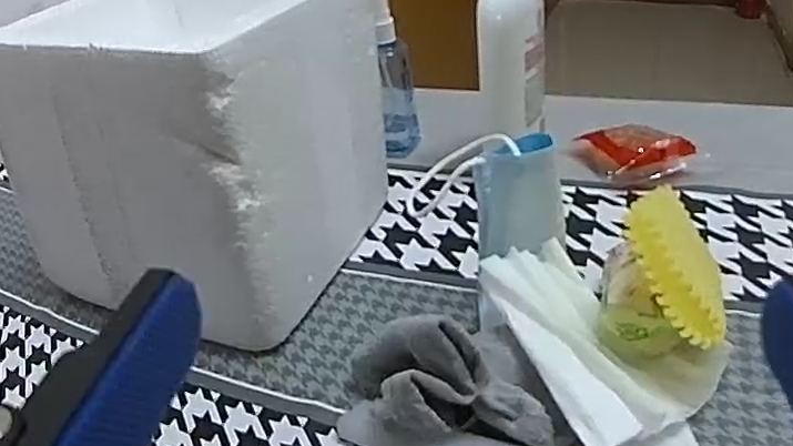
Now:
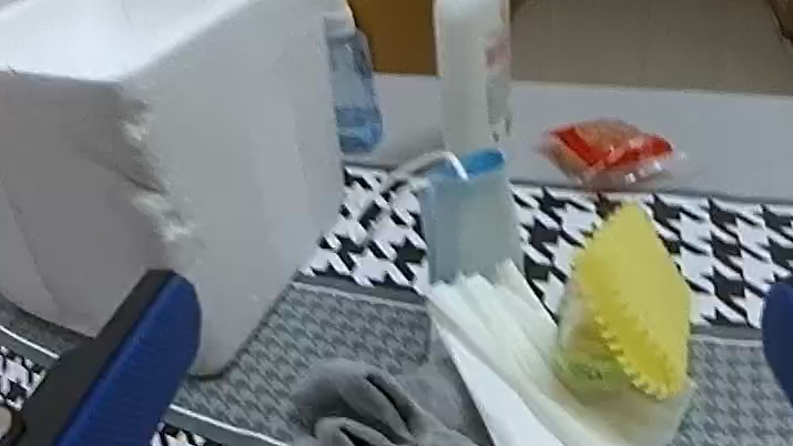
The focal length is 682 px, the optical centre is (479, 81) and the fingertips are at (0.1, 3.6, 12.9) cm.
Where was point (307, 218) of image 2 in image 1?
[356, 209]
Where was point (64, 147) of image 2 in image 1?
[141, 120]
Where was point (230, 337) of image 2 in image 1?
[287, 315]
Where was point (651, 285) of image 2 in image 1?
[691, 251]
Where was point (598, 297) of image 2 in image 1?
[647, 255]
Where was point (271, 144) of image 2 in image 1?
[330, 133]
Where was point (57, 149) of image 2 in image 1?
[133, 123]
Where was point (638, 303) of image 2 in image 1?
[683, 261]
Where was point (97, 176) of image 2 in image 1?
[172, 148]
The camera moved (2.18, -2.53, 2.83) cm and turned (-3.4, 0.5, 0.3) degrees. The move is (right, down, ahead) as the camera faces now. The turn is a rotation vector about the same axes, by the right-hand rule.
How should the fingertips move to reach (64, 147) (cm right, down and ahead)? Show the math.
Match in image 1: (141, 120)
Lens distortion: too large to triangulate
Depth by eye ~ 24.3 cm
Right of the camera ~ -17.1 cm
Down from the camera ~ 2.7 cm
From the fingertips = (right, down, depth) - fingertips = (-17.1, 2.7, 24.3) - (0.1, 3.6, 12.9) = (-17.2, -0.9, 11.4) cm
Would the fingertips close on that exact spot? no
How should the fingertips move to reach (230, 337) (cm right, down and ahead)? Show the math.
Match in image 1: (287, 315)
Lens distortion: too large to triangulate
Depth by eye ~ 29.5 cm
Right of the camera ~ -12.0 cm
Down from the camera ~ 12.3 cm
From the fingertips = (right, down, depth) - fingertips = (-12.0, 12.3, 29.5) - (0.1, 3.6, 12.9) = (-12.1, 8.7, 16.6) cm
Would the fingertips close on that exact spot? no
